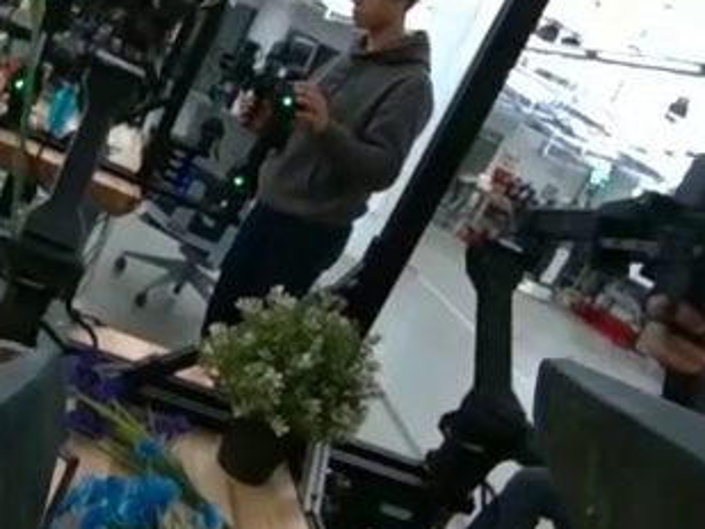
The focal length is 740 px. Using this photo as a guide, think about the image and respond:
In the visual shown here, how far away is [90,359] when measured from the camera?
80.3 centimetres

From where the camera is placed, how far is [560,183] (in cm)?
489.0

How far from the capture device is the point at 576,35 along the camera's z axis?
469.5cm

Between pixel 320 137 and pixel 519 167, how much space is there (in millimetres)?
3101

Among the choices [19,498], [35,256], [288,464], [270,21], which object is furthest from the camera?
[270,21]

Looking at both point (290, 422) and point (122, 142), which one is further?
point (122, 142)

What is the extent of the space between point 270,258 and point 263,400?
4.916ft

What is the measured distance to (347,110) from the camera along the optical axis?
208.8 cm

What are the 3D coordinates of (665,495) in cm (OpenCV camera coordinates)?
(3.3, 2.5, 8.6)

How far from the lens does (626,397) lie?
0.095 m

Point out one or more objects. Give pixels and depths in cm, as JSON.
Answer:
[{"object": "person", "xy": [352, 99], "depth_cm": 209.3}]

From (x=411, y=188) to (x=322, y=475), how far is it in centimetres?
34.8

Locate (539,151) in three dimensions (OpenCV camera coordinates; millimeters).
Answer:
(1154, -714, 4887)

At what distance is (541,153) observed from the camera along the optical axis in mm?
4885

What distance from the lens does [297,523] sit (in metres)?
0.795

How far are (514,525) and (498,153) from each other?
297.8cm

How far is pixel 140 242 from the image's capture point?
3601 millimetres

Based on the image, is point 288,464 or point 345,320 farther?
point 288,464
